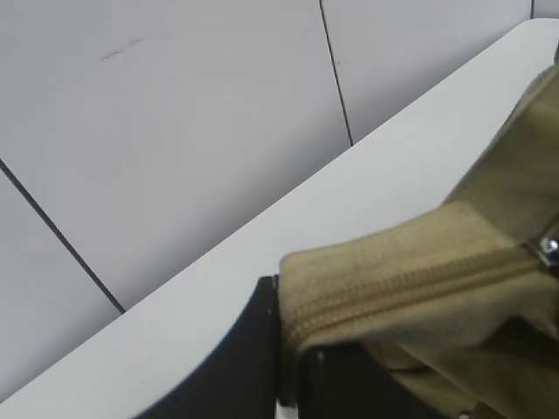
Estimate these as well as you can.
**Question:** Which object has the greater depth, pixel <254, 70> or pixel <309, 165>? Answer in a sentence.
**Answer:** Between pixel <309, 165> and pixel <254, 70>, the one that lies farther from the camera is pixel <309, 165>.

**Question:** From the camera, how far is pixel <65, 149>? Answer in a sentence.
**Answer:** Looking through the camera, pixel <65, 149> is about 38.4 cm away.

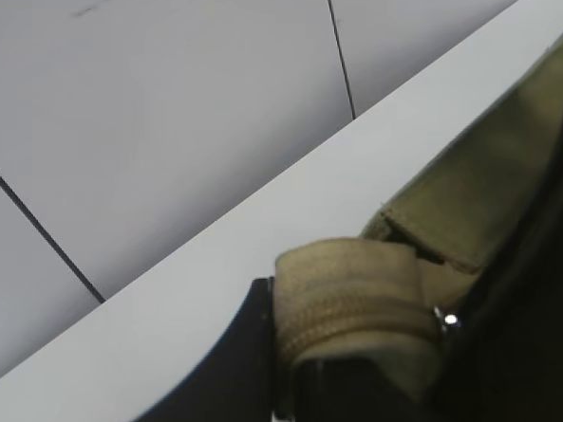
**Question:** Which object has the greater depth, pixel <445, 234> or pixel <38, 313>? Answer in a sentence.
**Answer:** Between pixel <38, 313> and pixel <445, 234>, the one that lies farther from the camera is pixel <38, 313>.

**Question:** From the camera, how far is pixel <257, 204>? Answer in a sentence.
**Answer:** Looking through the camera, pixel <257, 204> is about 48.0 cm away.

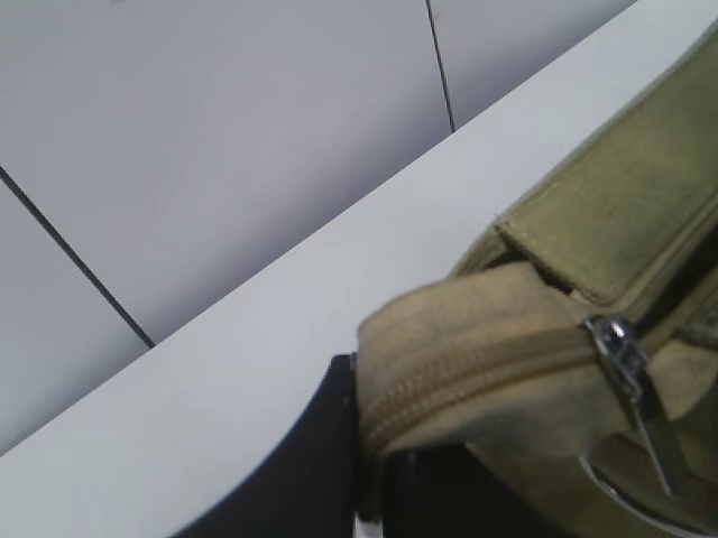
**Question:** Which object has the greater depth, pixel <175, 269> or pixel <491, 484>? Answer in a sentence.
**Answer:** Between pixel <491, 484> and pixel <175, 269>, the one that lies farther from the camera is pixel <175, 269>.

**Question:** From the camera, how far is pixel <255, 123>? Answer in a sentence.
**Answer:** Looking through the camera, pixel <255, 123> is about 44.8 cm away.

